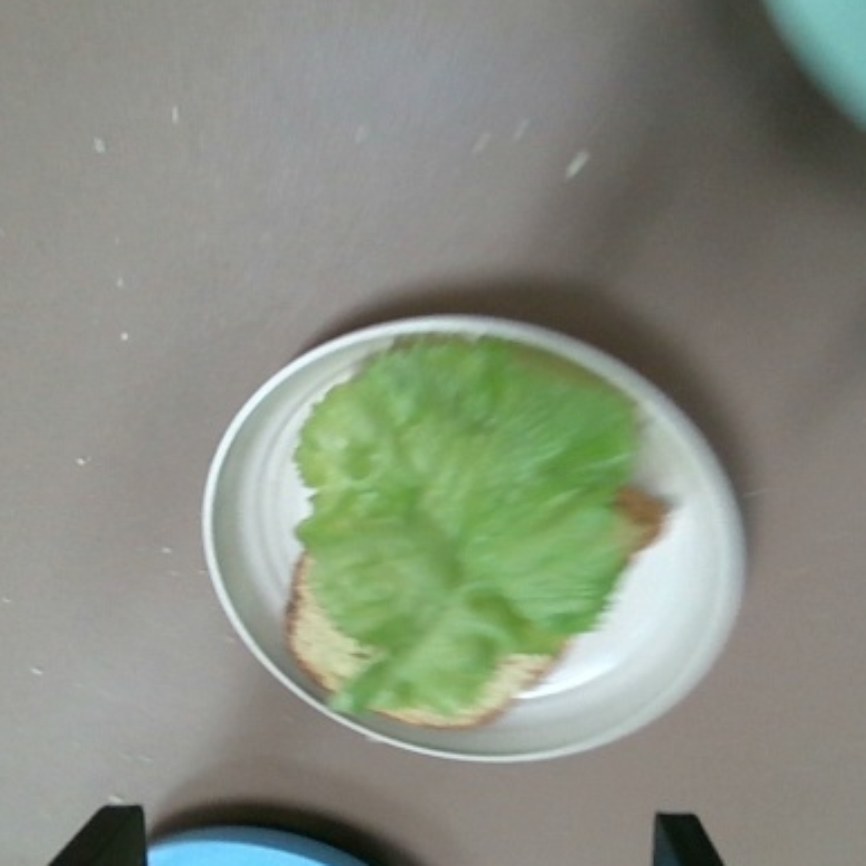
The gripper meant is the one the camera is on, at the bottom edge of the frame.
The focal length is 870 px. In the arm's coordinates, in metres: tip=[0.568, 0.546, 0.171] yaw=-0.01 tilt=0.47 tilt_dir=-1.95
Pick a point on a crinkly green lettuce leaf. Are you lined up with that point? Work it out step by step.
Crinkly green lettuce leaf: pixel (466, 466)
Where the gripper would land: (507, 452)
Error right in the picture ~ -0.014 m
Error up in the picture ~ -0.007 m
Picture right, in the arm's axes = (cos(yaw), sin(yaw)) = (cos(-0.01), sin(-0.01)) = (1.000, -0.010)
Picture up, in the arm's axes = (-sin(yaw), cos(yaw)) = (0.010, 1.000)
Move = error right * picture right + error up * picture up = -0.014 * (1.000, -0.010) + (-0.007) * (0.010, 1.000) = (-0.014, -0.007) m
Goal = tip + move = (0.568, 0.546) + (-0.014, -0.007) = (0.554, 0.539) m
Distance to move = sqrt((-0.014)**2 + (-0.007)**2) = 0.016 m
Lined up (within 0.02 m)? 0.016 < 0.02, so yes
